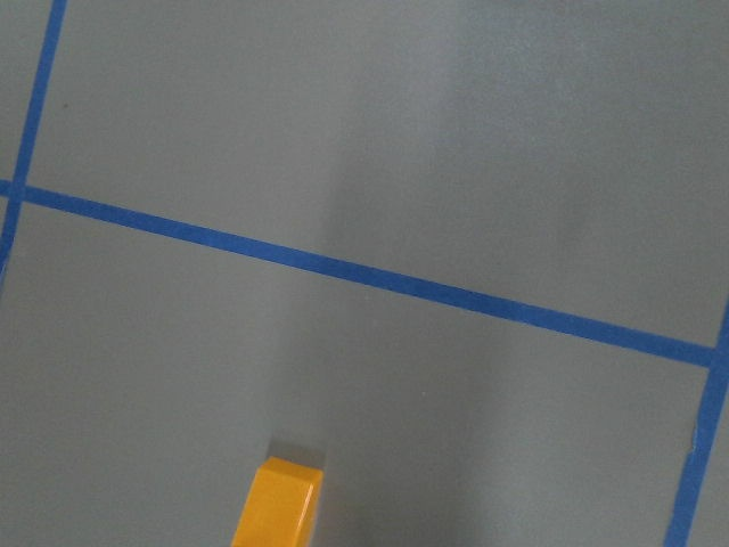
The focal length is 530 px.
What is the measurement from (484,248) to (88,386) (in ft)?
0.80

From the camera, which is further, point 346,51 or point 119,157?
point 119,157

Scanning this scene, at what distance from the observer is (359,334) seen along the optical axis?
0.28 m

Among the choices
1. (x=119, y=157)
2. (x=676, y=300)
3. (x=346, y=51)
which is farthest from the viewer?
(x=119, y=157)

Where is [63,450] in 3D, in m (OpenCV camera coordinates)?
(-0.181, 0.107, 0.315)

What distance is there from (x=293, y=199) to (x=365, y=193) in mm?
40

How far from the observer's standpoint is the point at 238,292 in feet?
0.97

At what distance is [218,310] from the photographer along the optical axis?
29.8cm

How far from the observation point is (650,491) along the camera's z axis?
0.842ft

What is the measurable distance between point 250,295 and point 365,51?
0.483ft

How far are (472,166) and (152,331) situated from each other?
0.20 meters

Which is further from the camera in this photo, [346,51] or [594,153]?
[346,51]

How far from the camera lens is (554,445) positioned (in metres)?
0.27

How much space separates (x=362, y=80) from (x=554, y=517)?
24.8cm

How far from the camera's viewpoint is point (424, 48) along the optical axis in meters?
0.28

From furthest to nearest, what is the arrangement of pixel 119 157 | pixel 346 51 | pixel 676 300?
1. pixel 119 157
2. pixel 346 51
3. pixel 676 300

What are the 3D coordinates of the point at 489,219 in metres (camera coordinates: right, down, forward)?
(0.064, -0.027, 0.272)

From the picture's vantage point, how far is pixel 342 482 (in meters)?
0.28

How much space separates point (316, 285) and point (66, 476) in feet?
0.63

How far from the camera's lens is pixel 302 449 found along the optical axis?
289 millimetres

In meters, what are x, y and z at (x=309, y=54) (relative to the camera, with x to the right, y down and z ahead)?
(-0.031, -0.120, 0.290)

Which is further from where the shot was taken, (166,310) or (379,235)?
(166,310)

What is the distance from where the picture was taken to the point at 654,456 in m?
0.26
